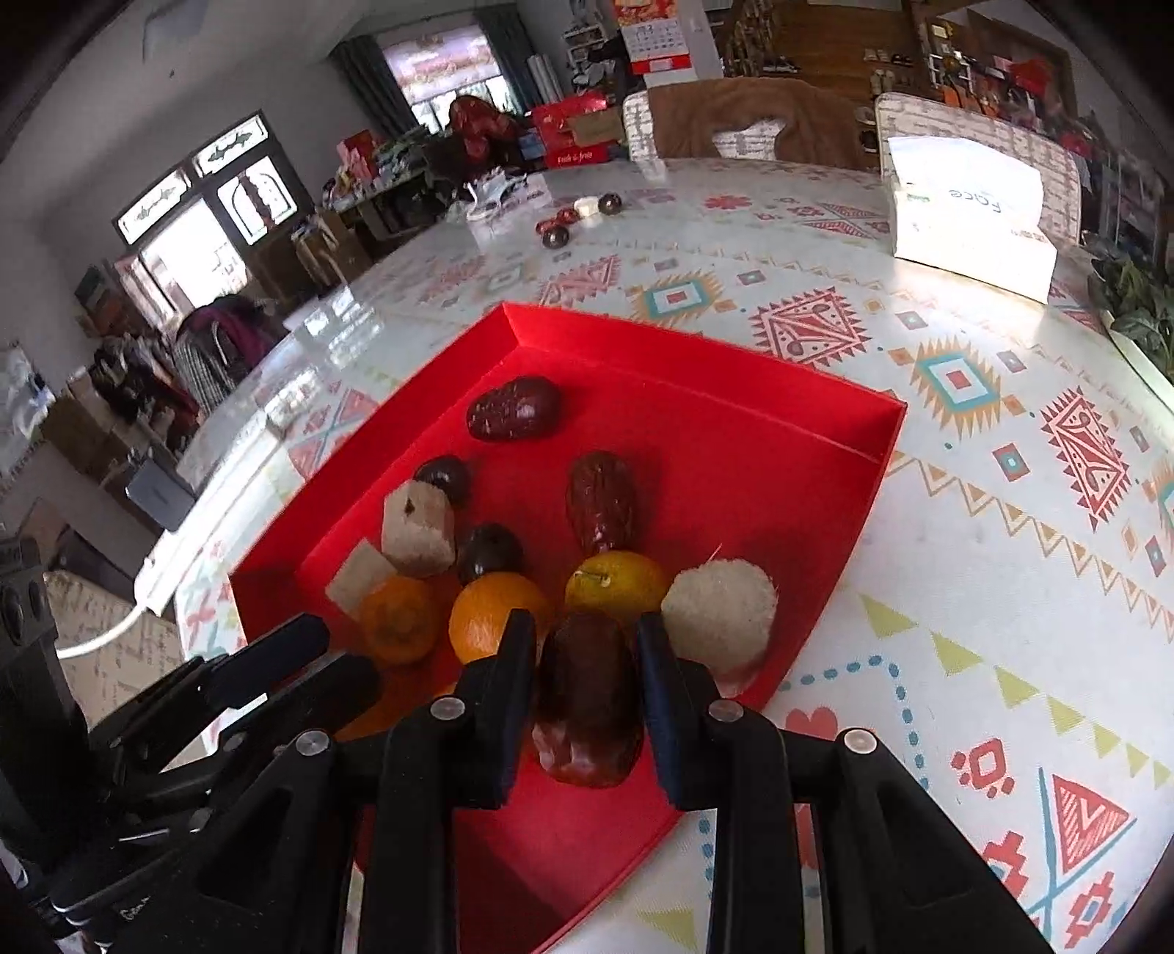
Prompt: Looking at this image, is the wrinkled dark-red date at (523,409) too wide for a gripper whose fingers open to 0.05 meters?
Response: Nope.

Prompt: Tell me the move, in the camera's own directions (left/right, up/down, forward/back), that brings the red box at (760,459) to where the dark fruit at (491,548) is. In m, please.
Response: 0.107 meters to the left; 0.035 meters down; 0.013 meters back.

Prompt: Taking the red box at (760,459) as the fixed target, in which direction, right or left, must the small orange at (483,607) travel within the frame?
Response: Right.

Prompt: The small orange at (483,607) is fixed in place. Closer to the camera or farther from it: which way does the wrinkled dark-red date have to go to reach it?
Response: Closer.

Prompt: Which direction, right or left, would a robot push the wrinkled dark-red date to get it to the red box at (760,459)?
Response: Right.

